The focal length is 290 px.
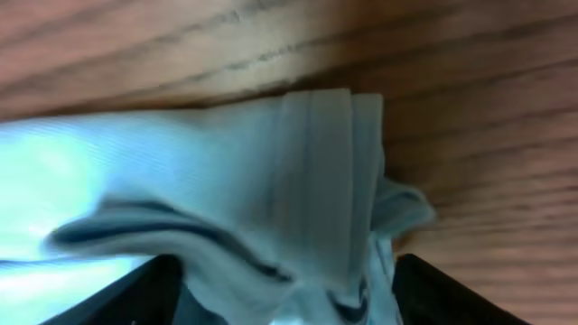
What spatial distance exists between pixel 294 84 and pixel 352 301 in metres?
0.067

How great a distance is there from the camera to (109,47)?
0.259ft

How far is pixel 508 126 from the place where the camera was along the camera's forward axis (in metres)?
0.078

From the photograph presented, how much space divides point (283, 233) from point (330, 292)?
0.025m

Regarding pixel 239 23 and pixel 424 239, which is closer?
pixel 239 23

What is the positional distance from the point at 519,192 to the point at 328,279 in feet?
0.206

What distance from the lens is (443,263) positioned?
4.00 inches

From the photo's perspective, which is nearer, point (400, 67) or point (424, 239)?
point (400, 67)

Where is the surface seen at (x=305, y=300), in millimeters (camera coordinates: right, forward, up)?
(6, 91, -43)

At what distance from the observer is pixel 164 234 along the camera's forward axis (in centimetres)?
8.7

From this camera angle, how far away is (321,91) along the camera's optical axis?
2.83 inches

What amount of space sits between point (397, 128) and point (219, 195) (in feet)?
0.172

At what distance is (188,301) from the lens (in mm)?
94

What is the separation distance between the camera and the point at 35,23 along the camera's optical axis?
7.8 cm

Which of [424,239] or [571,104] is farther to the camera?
[424,239]

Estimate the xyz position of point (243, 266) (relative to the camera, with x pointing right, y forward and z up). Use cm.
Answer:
(-1.3, 8.7, -3.1)

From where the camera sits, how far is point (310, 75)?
77mm
